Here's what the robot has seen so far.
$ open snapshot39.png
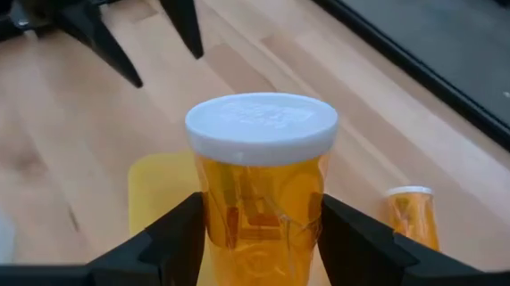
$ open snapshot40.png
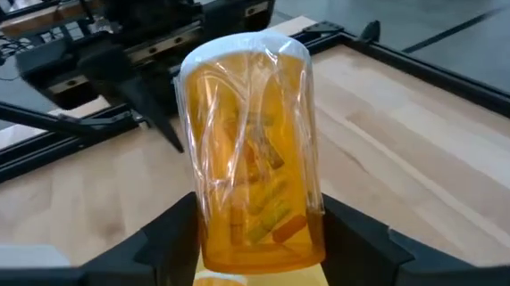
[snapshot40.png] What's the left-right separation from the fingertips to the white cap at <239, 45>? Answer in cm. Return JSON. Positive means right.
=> {"right_cm": -0.9}
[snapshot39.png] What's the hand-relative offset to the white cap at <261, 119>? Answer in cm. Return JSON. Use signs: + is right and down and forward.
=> {"right_cm": -0.2, "down_cm": -3.4, "forward_cm": -0.8}
